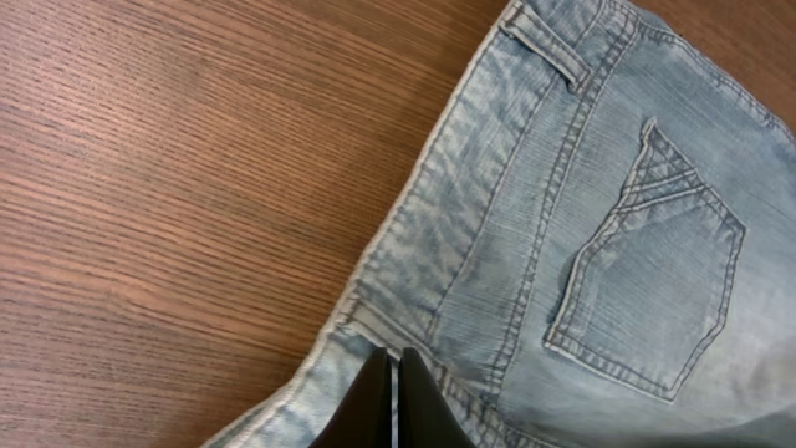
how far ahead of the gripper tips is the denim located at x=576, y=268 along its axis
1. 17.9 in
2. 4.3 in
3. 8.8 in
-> 2. 4.3 in
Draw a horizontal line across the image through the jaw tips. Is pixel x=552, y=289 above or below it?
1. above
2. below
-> 1. above
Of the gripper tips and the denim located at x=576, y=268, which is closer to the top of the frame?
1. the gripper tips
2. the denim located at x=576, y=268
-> 2. the denim located at x=576, y=268
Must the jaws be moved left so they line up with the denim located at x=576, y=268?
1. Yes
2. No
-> 2. No
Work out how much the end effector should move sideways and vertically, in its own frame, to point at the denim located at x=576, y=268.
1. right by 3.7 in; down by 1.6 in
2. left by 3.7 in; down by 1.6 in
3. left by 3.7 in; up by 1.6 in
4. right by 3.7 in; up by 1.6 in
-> 1. right by 3.7 in; down by 1.6 in
